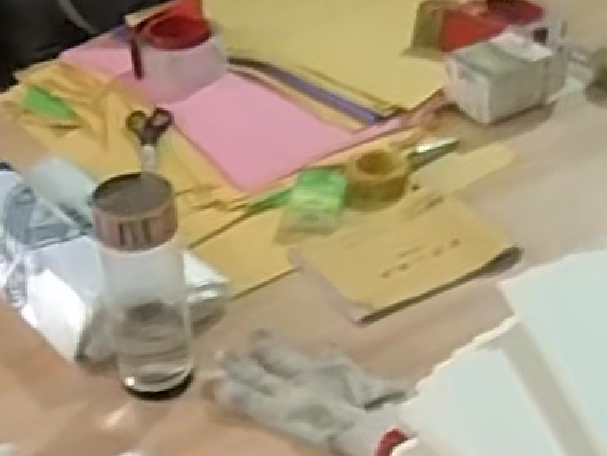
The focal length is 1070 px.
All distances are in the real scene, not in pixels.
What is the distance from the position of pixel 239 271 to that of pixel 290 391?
0.650 ft

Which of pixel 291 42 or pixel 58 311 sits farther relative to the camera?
pixel 291 42

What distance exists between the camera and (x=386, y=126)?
47.96 inches

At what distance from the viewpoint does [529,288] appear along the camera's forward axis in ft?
2.55

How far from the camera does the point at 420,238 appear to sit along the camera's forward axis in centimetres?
104.2

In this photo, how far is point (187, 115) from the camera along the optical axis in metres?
1.25

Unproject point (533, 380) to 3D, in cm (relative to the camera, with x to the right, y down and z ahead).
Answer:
(15.0, 10.0, 71.2)

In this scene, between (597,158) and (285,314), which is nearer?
(285,314)

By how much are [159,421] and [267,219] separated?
0.943 feet

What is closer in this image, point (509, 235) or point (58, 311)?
point (58, 311)

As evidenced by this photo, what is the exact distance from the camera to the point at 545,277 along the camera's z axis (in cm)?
77.8

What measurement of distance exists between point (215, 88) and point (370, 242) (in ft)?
1.10

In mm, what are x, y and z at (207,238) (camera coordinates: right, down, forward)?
(-98, 11, 1077)

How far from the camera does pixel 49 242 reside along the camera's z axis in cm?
98.4

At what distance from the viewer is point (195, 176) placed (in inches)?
45.44

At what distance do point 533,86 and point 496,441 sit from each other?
2.019 feet

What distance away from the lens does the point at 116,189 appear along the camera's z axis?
80.5 cm

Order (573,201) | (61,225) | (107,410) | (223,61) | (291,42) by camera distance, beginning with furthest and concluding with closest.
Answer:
1. (291,42)
2. (223,61)
3. (573,201)
4. (61,225)
5. (107,410)

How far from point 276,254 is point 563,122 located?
1.310 feet

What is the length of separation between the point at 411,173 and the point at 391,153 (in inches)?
1.22

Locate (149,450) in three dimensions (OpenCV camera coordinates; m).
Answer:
(-0.123, 0.178, 0.843)

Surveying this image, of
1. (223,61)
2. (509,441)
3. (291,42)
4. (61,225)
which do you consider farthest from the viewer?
(291,42)

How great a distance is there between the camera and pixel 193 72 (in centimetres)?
128.0
